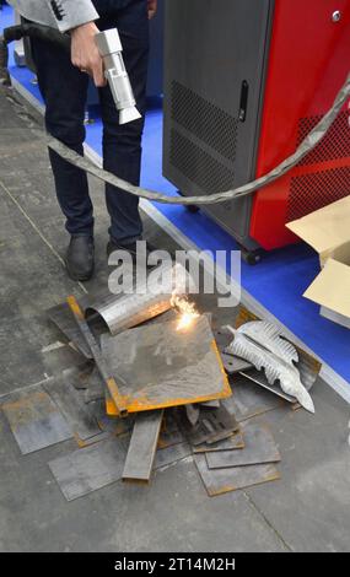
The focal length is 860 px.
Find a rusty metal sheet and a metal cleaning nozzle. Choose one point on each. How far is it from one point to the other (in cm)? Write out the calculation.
Rusty metal sheet: at (165, 366), depth: about 240.1 cm
Metal cleaning nozzle: at (117, 75), depth: about 227.3 cm
Difference across the image: about 78.7 cm
Depth difference = 240.1 - 227.3 = 12.8 cm
Straight-line distance = sqrt(difference across the image^2 + depth difference^2) = sqrt(78.7^2 + 12.8^2) = 79.7 cm
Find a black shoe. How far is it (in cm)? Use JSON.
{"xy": [128, 248], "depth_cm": 291.0}
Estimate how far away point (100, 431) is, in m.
2.346
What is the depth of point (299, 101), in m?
2.635
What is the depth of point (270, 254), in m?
3.046
